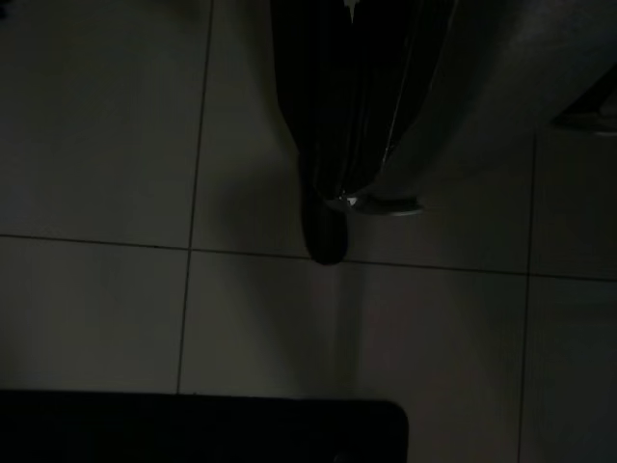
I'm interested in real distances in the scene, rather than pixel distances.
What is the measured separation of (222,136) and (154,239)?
0.190 m

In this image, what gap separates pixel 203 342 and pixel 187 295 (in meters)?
0.076

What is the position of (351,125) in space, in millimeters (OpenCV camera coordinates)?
(8, -22, 75)

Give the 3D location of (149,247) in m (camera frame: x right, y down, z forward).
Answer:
(-0.242, 0.014, 0.583)

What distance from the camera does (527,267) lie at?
26.00 inches

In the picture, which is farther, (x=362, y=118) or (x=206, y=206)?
(x=206, y=206)

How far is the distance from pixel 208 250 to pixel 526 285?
53.8 centimetres

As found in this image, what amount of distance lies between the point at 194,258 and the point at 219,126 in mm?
208

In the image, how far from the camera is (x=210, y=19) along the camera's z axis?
59.7cm

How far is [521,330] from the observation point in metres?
0.652

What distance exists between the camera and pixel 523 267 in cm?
65.9

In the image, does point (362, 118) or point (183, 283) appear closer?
point (362, 118)

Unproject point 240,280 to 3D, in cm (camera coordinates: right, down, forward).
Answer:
(-10.6, 6.5, 59.6)

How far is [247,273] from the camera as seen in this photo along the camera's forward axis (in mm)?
598

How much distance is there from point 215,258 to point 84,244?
0.642 ft

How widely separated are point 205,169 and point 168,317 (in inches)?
9.25

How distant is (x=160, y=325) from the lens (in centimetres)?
58.1

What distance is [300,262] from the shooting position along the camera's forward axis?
0.607 meters

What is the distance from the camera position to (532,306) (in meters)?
0.657

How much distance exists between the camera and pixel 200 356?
58.4 centimetres

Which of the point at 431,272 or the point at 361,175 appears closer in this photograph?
the point at 361,175
